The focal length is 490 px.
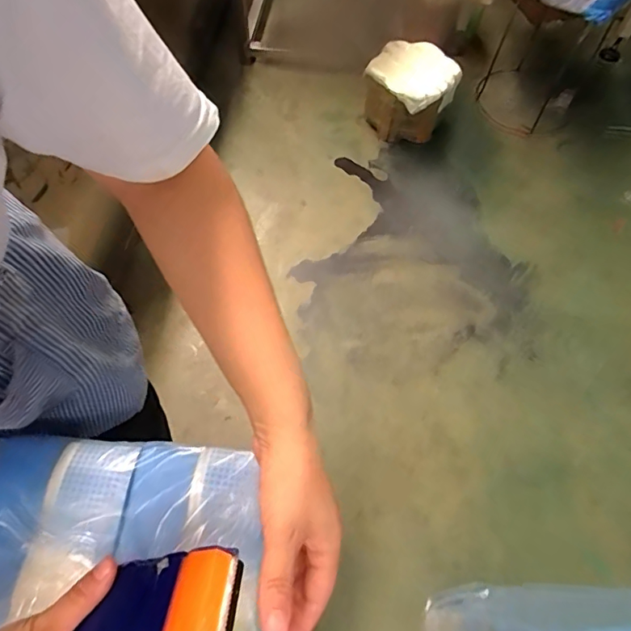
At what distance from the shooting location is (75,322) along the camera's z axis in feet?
1.609

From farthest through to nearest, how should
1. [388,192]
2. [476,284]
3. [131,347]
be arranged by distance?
[388,192] > [476,284] > [131,347]

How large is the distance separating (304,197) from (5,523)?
1.291m

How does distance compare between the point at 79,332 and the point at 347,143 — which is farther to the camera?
the point at 347,143

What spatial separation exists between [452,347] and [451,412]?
18.3cm

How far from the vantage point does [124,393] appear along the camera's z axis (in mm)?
652

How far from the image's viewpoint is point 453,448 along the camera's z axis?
1.229m

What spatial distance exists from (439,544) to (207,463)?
84.0 cm

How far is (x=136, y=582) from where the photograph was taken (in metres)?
0.348

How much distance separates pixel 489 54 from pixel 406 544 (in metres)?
1.712

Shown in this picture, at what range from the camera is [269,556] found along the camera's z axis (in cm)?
31.7

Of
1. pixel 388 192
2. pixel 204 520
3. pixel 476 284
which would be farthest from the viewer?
pixel 388 192

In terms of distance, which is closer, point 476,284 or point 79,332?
point 79,332

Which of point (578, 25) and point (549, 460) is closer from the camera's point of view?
point (549, 460)

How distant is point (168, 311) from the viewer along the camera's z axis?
1391 mm

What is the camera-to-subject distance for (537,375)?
129.6 cm

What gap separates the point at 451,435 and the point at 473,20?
144.5 cm

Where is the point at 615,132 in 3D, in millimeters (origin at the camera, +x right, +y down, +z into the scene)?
(1073, -661, 1712)

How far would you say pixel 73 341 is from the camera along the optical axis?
1.591ft

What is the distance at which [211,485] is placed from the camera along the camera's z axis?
0.472 metres

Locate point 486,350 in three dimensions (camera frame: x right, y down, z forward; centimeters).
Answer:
(45.8, 8.5, 134.0)

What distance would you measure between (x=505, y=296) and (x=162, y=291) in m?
0.979

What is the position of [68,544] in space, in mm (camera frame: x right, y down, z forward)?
(-216, 196, 444)
